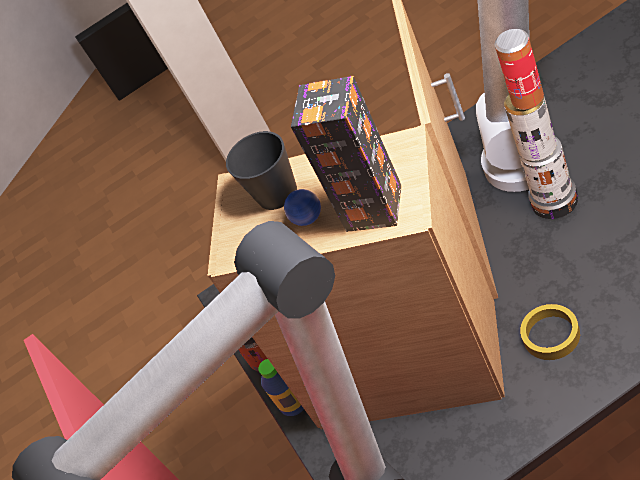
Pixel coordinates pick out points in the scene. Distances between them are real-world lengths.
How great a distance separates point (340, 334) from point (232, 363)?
1514 mm

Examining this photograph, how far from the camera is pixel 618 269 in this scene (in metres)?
1.764

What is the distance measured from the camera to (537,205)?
186.6 centimetres

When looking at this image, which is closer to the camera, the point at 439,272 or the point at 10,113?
the point at 439,272

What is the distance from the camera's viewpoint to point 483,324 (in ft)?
5.349

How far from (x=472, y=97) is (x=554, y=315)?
1712 mm

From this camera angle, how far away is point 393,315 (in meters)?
1.513

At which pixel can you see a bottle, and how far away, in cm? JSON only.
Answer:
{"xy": [278, 390], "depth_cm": 174.9}

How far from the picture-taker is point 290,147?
351.0cm

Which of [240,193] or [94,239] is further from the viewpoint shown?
[94,239]

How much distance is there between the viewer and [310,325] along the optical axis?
49.67 inches

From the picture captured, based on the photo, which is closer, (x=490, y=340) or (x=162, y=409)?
(x=162, y=409)

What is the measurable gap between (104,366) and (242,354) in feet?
4.736

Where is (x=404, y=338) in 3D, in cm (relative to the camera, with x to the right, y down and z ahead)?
(12.6, 14.7, 155.8)

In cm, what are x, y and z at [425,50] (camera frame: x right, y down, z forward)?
(36.2, -65.0, 357.4)

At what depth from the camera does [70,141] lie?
3.963m

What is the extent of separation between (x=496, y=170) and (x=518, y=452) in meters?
0.565

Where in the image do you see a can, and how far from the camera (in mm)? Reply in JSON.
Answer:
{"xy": [548, 176], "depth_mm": 1798}

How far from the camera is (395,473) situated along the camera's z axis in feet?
5.042
